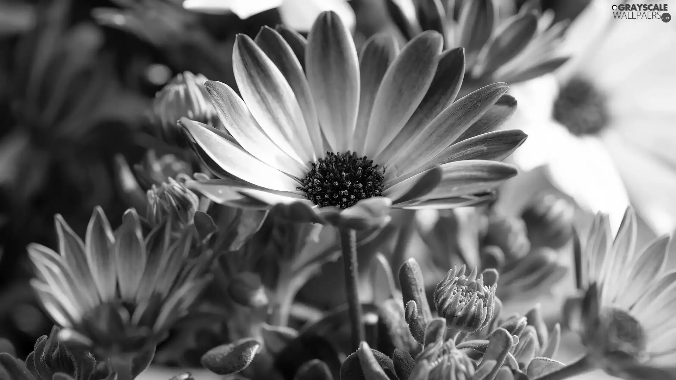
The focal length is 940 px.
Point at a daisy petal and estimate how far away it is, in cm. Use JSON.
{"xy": [334, 79], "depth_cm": 16.6}
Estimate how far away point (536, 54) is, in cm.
20.1
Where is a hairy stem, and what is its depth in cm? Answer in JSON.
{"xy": [351, 284], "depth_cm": 15.9}
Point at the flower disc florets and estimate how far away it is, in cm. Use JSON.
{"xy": [343, 180], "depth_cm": 17.4}
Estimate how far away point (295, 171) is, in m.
0.17
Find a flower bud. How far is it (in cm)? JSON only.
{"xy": [182, 106], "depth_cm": 16.9}
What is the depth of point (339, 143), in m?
0.18
